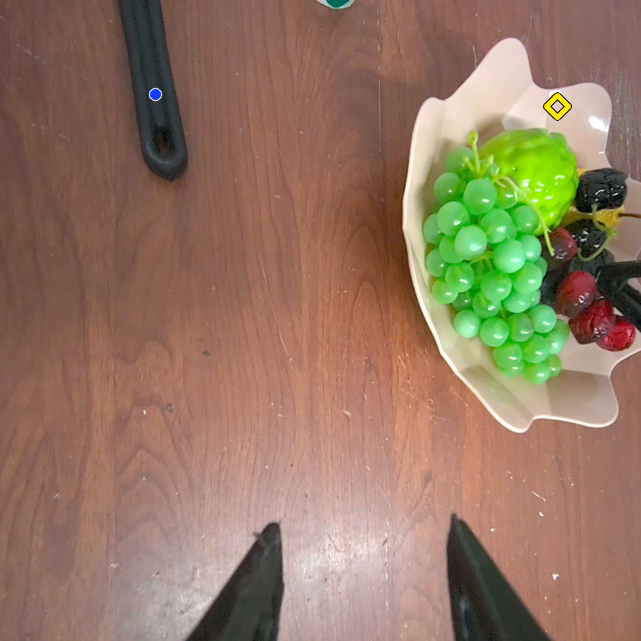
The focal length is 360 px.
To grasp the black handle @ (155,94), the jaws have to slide left.
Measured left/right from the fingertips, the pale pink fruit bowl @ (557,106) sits 15.2 centimeters right.
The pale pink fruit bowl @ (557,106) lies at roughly 28.1 centimeters from the camera.
